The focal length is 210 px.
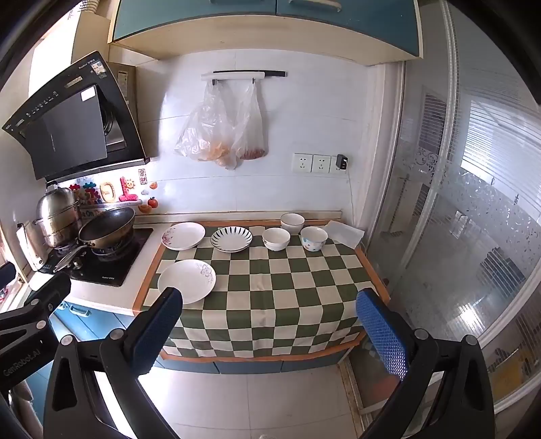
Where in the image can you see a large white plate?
(187, 281)

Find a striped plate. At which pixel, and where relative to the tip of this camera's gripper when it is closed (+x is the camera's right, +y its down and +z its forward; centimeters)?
(231, 239), offset (-17.0, 1.1, 77.5)

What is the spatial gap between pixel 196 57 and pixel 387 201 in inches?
40.74

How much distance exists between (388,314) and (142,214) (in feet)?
3.840

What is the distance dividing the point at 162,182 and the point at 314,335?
3.097ft

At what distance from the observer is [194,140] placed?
27.35 inches

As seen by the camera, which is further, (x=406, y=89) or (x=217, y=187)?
(x=217, y=187)

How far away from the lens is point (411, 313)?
0.632 metres

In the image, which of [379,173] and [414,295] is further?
[379,173]

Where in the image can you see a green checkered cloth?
(271, 297)

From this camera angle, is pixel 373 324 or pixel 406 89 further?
pixel 406 89

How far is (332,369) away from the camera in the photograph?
1.051 m

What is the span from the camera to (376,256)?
3.015 ft

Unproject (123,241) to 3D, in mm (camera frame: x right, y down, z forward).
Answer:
(-631, 55, 737)

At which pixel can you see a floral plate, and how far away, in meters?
(183, 235), 0.915 meters

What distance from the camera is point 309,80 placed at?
2.321 ft

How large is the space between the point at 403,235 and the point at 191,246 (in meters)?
0.873

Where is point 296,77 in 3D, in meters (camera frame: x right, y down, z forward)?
(0.113, -0.630, 0.700)

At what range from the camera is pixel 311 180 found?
3.191ft

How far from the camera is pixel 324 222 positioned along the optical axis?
41.55 inches

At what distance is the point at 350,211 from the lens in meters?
1.033
